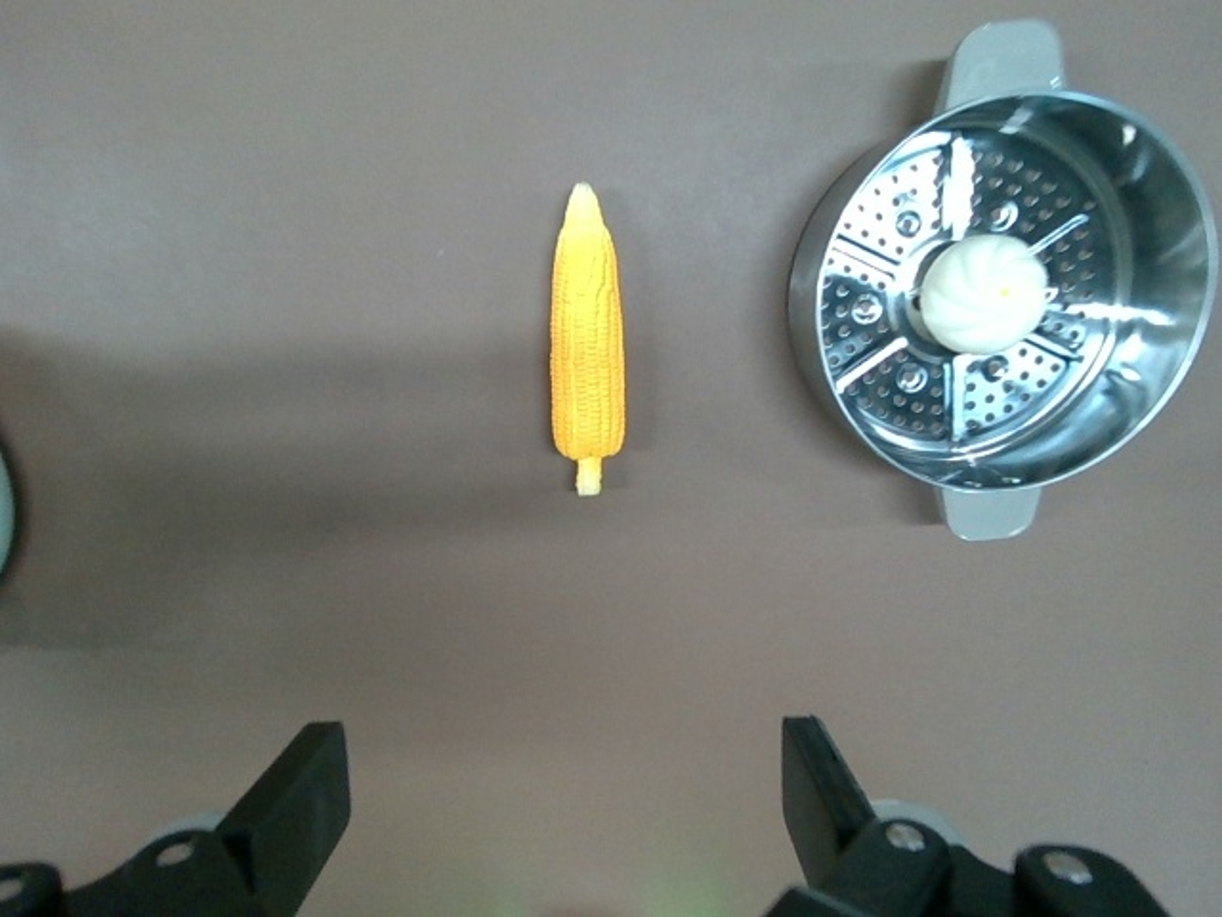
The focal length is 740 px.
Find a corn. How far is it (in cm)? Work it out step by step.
Location: (587, 319)
Edges: (581, 184), (591, 493)
Span in pixels = sqrt((591 - 581)^2 + (493 - 184)^2) = 309 px
Real span: about 21.0 cm
Depth = focal length * real span / span in pixels = 740 * 21.0 / 309 = 50.3 cm
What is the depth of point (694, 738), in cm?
60.9
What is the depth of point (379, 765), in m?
0.616
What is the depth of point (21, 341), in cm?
52.4
